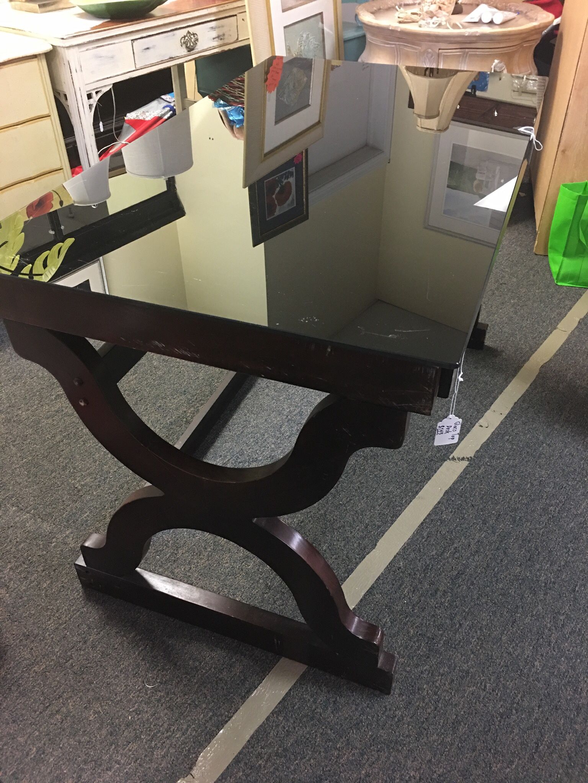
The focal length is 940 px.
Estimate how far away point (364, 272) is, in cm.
149.4
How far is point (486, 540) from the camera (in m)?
1.990
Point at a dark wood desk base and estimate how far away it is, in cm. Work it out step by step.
Location: (225, 515)
Endpoints: (8, 333), (394, 656)
Apparent size = sqrt((394 - 8)^2 + (656 - 333)^2) = 503 px
Real size: about 88.9 cm
Distance = focal length * real size / apparent size = 940 * 88.9 / 503 = 166.1 cm
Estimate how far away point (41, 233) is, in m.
1.515
